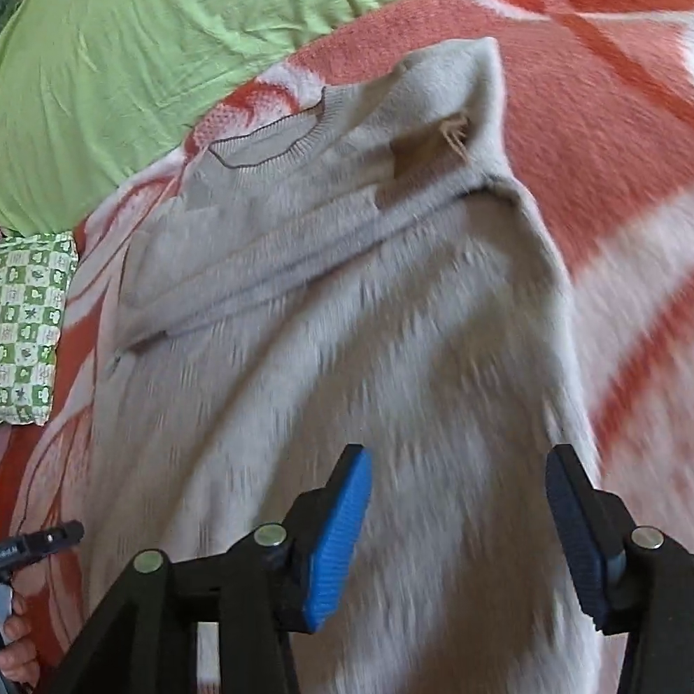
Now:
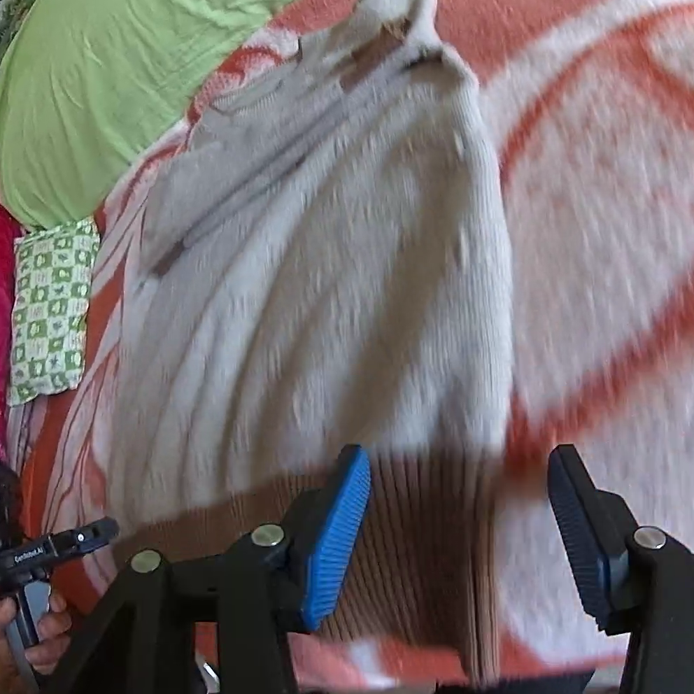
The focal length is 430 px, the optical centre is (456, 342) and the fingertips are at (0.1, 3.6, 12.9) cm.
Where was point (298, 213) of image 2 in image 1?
[310, 372]
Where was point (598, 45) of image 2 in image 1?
out of view
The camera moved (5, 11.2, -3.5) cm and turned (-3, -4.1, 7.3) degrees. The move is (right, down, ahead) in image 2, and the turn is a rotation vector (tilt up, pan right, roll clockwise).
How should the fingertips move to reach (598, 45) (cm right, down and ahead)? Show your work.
Match in image 1: out of view, so can't triangulate
Estimated depth ≈ 20.0 cm
Right of the camera ≈ 8.4 cm
Down from the camera ≈ -17.6 cm
From the fingertips = (right, down, depth) − fingertips = (8.4, -17.6, 20.0) − (0.1, 3.6, 12.9) = (8.3, -21.2, 7.1) cm
If I closed now, would that point be between the fingertips? no
